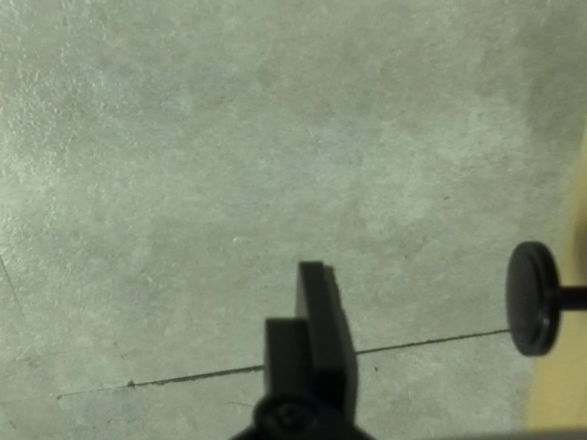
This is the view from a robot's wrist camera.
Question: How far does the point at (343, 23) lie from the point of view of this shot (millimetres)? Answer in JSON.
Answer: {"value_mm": 275}

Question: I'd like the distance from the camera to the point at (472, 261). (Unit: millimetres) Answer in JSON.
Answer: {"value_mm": 325}

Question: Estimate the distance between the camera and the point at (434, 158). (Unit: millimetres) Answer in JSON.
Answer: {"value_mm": 302}

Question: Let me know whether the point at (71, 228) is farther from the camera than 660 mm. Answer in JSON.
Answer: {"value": false}

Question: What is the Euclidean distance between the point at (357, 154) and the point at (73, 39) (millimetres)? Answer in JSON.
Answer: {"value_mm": 123}

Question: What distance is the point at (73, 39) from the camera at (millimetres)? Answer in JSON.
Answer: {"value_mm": 270}

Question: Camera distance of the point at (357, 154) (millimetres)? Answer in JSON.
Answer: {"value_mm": 299}

